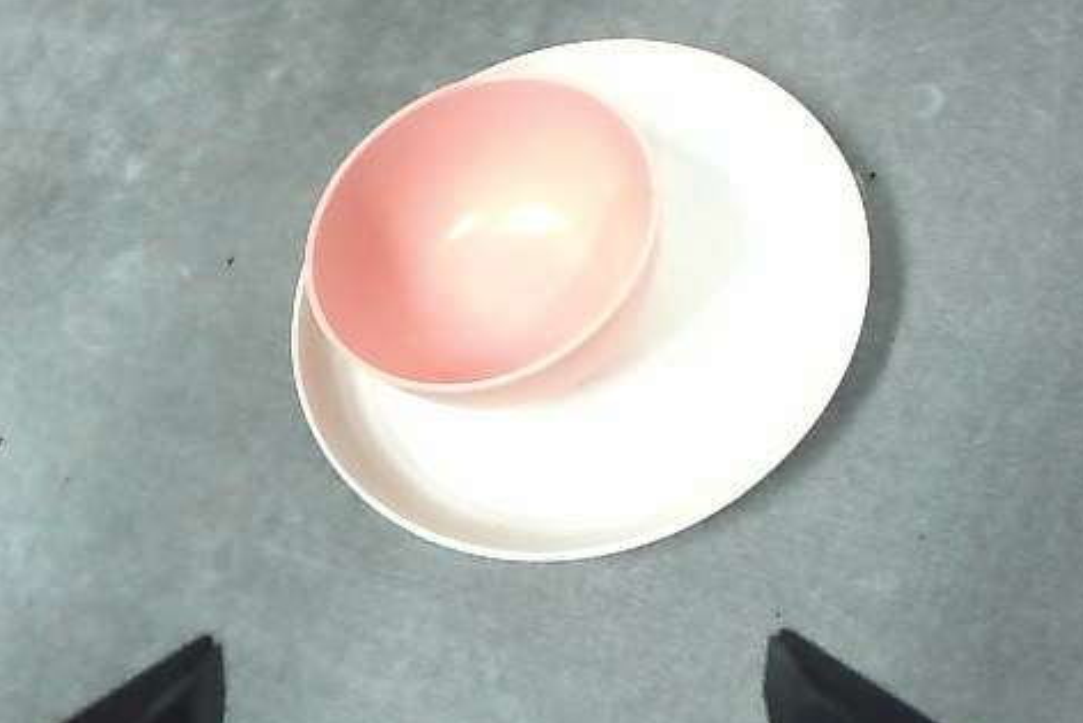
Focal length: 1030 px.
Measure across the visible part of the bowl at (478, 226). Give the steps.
Real size ≈ 11.6 cm
Edge pixels: (309, 261), (653, 203)
Apparent size = √((653 - 309)² + (261 - 203)²) = 349 px
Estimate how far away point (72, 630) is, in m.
0.387
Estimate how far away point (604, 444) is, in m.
0.346
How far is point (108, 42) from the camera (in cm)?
51.9
